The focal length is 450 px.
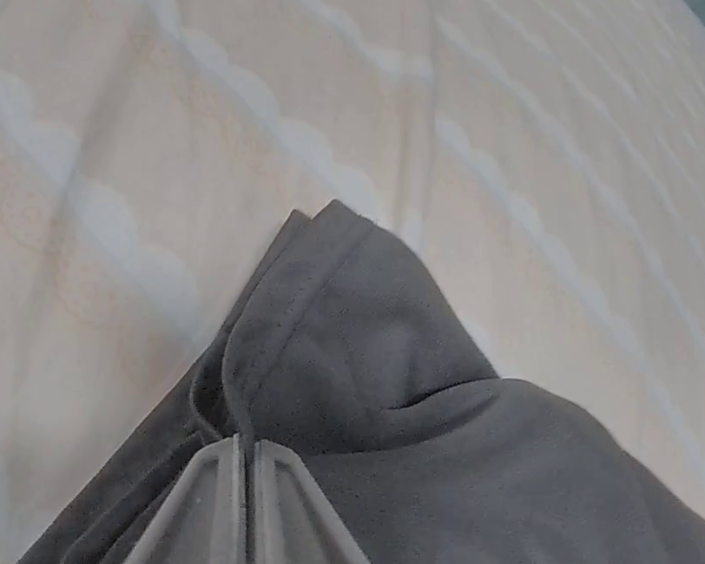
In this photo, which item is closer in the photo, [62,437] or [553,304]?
[62,437]

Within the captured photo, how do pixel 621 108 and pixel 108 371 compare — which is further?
pixel 621 108

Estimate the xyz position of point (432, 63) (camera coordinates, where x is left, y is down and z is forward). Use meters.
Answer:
(-0.046, -0.113, 0.225)

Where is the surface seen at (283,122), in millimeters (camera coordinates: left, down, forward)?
(26, -62, 168)

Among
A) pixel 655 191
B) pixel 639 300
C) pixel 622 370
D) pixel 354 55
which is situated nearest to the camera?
pixel 354 55

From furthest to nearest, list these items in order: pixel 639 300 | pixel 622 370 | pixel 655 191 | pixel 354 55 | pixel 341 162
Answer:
pixel 655 191, pixel 639 300, pixel 622 370, pixel 354 55, pixel 341 162

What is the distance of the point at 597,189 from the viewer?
26.9cm

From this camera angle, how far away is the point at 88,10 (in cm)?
13.9

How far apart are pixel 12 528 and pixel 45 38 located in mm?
165

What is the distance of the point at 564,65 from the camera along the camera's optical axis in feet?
1.01

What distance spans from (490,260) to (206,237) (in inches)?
4.89

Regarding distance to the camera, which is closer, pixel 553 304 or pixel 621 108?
pixel 553 304

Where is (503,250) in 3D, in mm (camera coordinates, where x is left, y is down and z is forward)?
(-69, -13, 208)

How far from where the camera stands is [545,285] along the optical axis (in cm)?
21.7

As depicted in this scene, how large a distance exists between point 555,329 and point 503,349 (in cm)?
3.9

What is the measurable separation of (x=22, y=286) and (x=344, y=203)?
0.11m

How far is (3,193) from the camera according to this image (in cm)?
10.8

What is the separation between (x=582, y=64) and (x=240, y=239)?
0.33 metres

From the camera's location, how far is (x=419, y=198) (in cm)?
19.0

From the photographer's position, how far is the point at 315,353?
0.423ft

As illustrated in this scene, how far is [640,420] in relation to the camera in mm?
230

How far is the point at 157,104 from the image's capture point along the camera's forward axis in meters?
0.14

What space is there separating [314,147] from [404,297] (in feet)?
0.23
